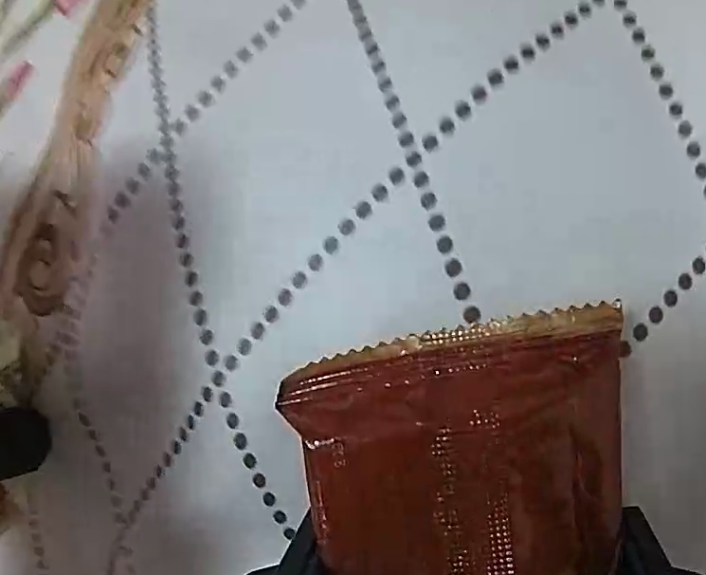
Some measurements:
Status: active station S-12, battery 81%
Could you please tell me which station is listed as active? S-12
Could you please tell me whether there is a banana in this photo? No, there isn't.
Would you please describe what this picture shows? A reddish-brown sealed packet with a serrated top edge is at the bottom of the view, in front of a white surface patterned with crossing lines of dark dots, with a brown decorative design at the left.
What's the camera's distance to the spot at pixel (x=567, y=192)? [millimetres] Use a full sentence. From the lens, the spot at pixel (x=567, y=192) is about 97 millimeters away.
